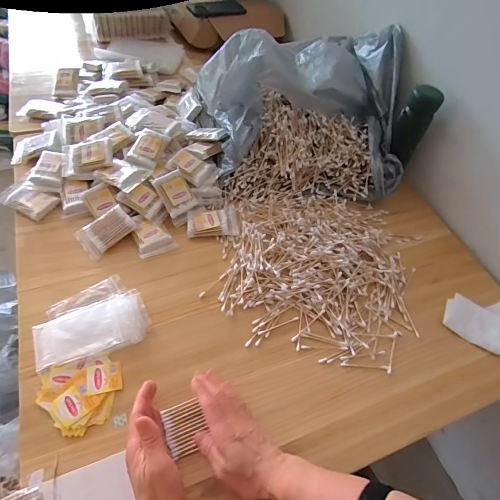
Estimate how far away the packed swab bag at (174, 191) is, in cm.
59.4
